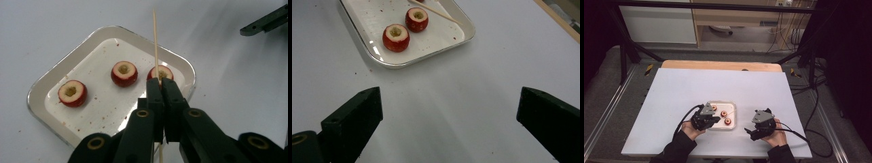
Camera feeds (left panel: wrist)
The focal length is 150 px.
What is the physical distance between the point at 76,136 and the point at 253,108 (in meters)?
0.202

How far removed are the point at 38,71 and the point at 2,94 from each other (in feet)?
0.152

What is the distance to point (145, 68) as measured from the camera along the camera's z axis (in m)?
0.195

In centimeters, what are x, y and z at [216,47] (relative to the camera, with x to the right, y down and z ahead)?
(10.9, -5.1, 21.9)

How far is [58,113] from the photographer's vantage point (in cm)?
16.4

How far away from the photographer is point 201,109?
6.79 inches

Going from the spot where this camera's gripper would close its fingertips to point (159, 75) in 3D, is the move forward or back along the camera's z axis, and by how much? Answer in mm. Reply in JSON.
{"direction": "forward", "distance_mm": 57}

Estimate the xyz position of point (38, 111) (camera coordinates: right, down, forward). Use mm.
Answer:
(-112, 31, 155)

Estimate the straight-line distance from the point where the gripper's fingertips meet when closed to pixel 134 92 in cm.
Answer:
6.8

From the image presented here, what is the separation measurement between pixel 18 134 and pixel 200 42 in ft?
0.844

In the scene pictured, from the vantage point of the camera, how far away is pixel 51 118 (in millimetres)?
159

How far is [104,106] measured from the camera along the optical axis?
168 mm

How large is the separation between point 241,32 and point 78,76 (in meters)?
0.194

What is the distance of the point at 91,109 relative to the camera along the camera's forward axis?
0.546ft

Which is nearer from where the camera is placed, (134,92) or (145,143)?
(145,143)

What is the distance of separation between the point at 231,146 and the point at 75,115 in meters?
0.156

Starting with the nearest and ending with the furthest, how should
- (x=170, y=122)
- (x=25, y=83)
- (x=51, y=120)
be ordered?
(x=170, y=122) < (x=51, y=120) < (x=25, y=83)

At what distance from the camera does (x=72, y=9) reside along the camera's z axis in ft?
0.840

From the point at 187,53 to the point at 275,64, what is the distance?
122 millimetres

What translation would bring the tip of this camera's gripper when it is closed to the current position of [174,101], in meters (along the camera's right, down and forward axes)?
(0.005, 0.003, -0.040)

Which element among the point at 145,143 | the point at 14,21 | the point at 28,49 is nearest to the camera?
the point at 145,143

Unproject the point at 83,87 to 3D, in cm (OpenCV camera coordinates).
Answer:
(-6.6, 0.6, 16.1)

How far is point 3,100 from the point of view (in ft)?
0.568

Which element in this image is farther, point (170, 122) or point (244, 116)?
point (244, 116)

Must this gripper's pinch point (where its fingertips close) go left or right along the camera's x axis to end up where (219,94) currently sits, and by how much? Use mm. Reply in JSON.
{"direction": "right", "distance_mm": 83}

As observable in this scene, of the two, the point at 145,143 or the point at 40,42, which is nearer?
the point at 145,143

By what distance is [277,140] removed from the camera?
156 millimetres
